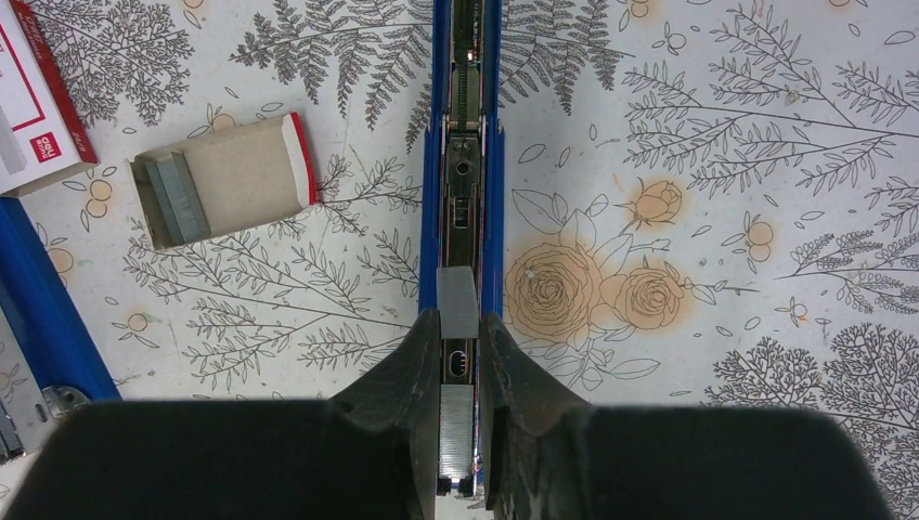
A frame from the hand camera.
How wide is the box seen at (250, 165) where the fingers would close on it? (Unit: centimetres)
Approximately 4.1 centimetres
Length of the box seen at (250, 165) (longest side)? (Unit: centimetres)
Approximately 6.8 centimetres
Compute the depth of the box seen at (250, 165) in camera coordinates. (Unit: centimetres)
Approximately 19.4 centimetres
